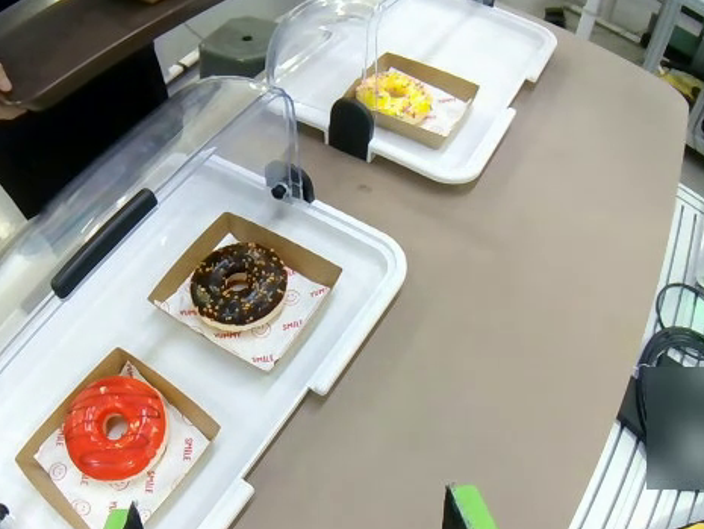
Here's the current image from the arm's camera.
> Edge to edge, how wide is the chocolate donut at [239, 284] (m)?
0.091 metres, roughly.
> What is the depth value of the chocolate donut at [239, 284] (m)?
Around 0.517 metres.
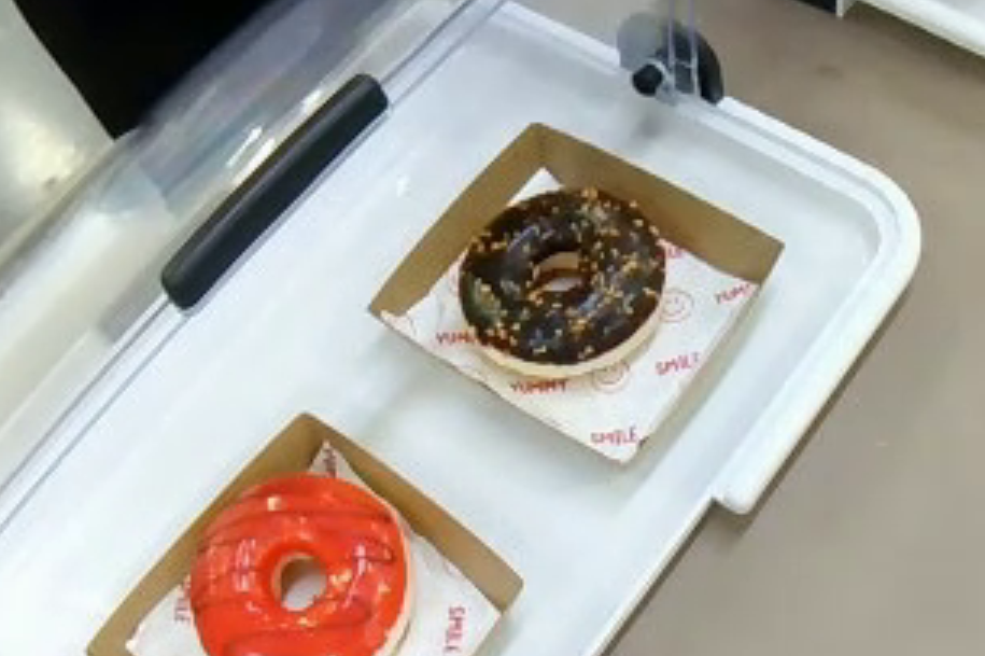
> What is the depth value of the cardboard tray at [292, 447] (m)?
Around 0.484 metres.
